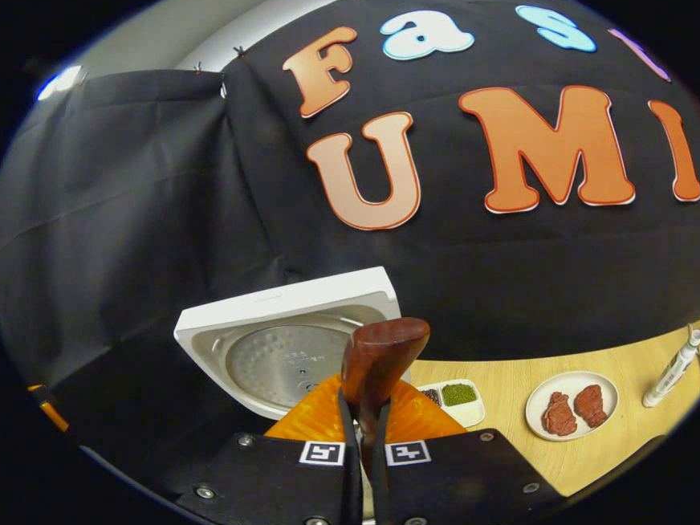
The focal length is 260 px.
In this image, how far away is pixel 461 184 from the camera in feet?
1.696

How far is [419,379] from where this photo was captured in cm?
55.4

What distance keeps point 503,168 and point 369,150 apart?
1.098 feet

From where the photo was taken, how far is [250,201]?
830mm

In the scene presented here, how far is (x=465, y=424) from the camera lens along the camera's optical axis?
1.158ft

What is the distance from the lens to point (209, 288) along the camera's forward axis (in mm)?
664

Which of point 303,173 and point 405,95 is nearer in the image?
point 405,95

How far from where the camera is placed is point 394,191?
0.616 m

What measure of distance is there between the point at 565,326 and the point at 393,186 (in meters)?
0.629

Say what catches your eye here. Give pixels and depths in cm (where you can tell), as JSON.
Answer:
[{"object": "raised lid", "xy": [283, 347], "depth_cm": 26.1}, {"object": "spoon handle", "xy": [380, 364]}, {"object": "table", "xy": [512, 380], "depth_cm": 42.9}]

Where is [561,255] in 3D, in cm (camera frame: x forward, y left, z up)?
(44.0, -48.3, 1.5)

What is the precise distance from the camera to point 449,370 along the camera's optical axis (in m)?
0.552

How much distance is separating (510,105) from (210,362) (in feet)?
2.381

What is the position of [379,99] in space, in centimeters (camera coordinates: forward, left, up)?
(51.9, -6.8, 46.5)

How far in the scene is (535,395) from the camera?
1.119 feet

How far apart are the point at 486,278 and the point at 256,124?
0.912 meters

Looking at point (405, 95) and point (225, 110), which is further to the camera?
point (225, 110)

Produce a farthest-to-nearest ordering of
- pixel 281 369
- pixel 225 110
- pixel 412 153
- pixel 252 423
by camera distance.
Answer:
pixel 225 110, pixel 252 423, pixel 412 153, pixel 281 369
